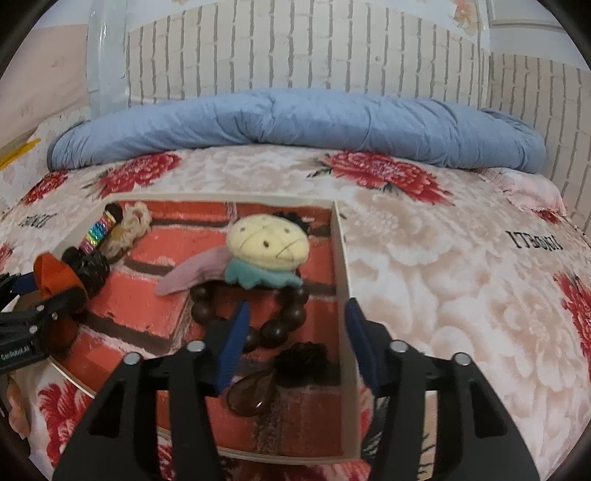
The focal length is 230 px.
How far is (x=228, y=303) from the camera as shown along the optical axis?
17.1cm

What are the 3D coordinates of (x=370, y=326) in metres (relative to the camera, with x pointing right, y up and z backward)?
(0.033, -0.037, -0.091)

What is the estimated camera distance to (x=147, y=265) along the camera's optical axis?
0.196 meters

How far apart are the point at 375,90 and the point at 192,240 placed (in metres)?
0.956

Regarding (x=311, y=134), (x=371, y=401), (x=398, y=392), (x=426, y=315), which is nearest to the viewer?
(x=398, y=392)

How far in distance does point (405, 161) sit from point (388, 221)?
0.351 m

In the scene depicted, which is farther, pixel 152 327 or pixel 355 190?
pixel 355 190

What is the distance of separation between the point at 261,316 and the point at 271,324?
24 millimetres

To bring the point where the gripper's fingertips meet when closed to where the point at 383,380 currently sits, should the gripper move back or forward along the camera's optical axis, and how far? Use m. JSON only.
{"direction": "back", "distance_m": 0.066}

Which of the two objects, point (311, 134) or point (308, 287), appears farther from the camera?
point (311, 134)

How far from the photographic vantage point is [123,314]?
0.148 metres

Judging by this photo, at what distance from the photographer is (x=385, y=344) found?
79 millimetres

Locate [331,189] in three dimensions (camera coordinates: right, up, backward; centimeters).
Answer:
(5.2, 7.8, -32.5)

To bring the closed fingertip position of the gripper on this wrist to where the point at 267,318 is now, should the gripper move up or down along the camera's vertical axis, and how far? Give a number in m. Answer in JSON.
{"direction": "down", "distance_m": 0.020}

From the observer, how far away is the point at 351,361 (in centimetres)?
11.7

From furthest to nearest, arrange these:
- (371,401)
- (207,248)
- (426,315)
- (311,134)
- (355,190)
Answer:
(311,134) → (355,190) → (207,248) → (426,315) → (371,401)

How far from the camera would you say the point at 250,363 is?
0.135m

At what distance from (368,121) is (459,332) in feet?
1.677

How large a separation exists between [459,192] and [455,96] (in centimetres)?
80.0

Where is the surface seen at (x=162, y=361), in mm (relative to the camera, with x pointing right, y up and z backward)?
(-54, -48, -71)

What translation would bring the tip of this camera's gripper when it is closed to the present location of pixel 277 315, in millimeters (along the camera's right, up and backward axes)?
(-14, -14, -22)

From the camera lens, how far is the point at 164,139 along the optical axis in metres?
0.499

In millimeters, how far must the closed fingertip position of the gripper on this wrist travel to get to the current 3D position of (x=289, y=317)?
25

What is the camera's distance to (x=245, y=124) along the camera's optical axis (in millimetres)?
498

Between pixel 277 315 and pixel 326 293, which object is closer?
pixel 277 315

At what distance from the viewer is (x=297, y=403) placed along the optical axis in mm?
114

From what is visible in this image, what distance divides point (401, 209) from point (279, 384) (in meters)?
0.257
